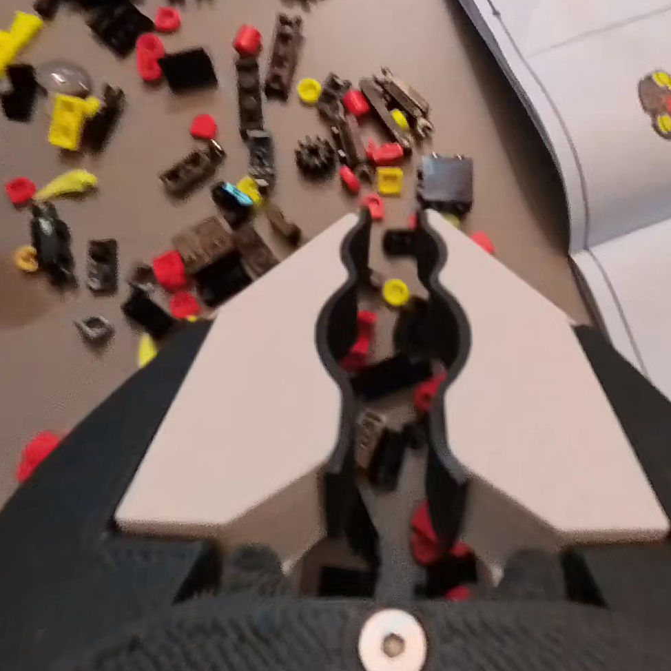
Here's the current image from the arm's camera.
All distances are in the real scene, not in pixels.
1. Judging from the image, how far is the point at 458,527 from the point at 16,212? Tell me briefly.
Close to 17.6 centimetres.
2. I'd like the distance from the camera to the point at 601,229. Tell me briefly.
Maybe 16.5 centimetres.
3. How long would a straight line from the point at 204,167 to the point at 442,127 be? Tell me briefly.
Best guess: 8.0 centimetres.
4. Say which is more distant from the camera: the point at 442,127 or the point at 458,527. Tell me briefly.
The more distant is the point at 442,127.
